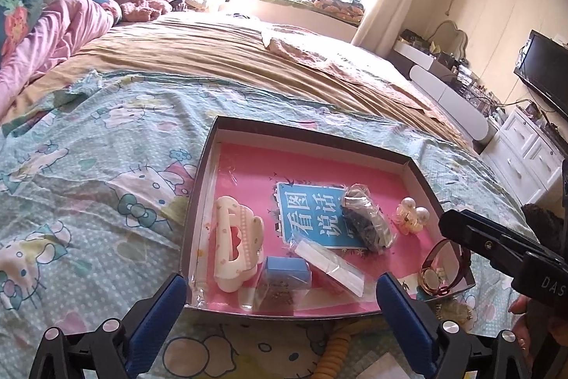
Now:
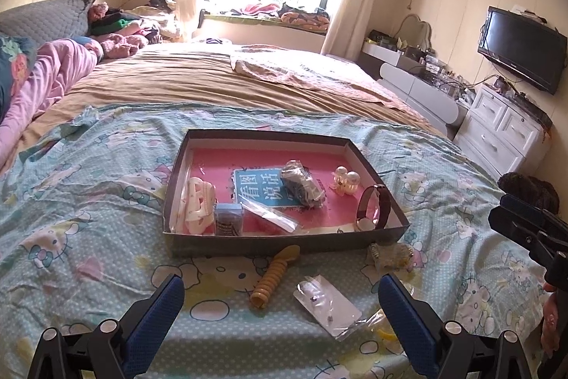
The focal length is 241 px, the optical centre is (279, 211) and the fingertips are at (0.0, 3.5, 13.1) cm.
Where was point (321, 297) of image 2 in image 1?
out of view
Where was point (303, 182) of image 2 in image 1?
[373, 220]
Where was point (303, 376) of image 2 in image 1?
out of view
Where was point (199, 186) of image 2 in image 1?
[234, 212]
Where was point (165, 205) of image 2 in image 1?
[184, 239]
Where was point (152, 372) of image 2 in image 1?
out of view
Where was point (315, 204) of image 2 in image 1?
[385, 251]
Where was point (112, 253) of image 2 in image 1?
[101, 308]
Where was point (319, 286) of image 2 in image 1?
[385, 368]
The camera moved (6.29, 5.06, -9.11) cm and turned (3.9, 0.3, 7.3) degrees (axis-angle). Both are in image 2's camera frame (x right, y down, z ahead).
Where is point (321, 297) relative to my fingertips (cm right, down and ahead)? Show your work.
Same point in image 1: out of view, so can't triangulate
Depth by eye ≈ 22.3 cm
Right of the camera ≈ 4.1 cm
Down from the camera ≈ 8.4 cm
From the fingertips = (right, down, depth) − fingertips = (4.1, 8.4, 22.3) − (0.0, 3.5, 13.1) = (4.1, 4.9, 9.2) cm
Is that point where the fingertips would close? no
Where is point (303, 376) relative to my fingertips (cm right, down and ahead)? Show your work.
Same point in image 1: out of view, so can't triangulate
Depth by eye ≈ 17.1 cm
Right of the camera ≈ 2.0 cm
Down from the camera ≈ 14.2 cm
From the fingertips = (right, down, depth) − fingertips = (2.0, 14.2, 17.1) − (0.0, 3.5, 13.1) = (2.0, 10.7, 4.0) cm
Is that point where the fingertips would close? no
